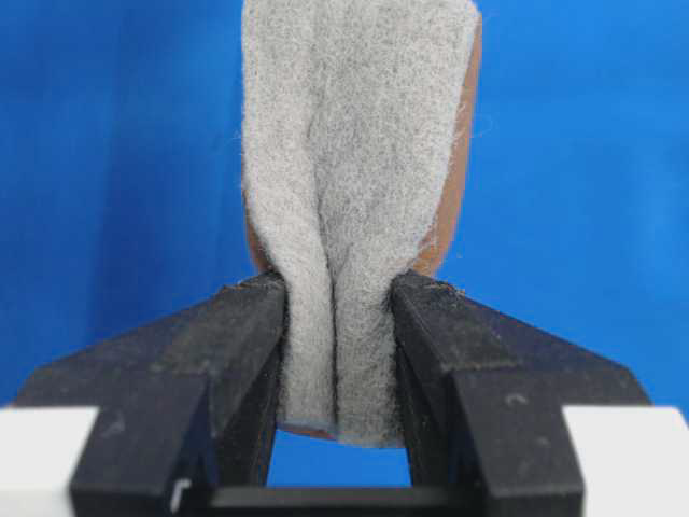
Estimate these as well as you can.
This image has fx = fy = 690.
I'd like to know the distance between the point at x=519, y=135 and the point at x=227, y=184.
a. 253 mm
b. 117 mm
b
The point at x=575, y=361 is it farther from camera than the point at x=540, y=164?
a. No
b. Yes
a
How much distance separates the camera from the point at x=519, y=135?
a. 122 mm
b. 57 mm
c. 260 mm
c
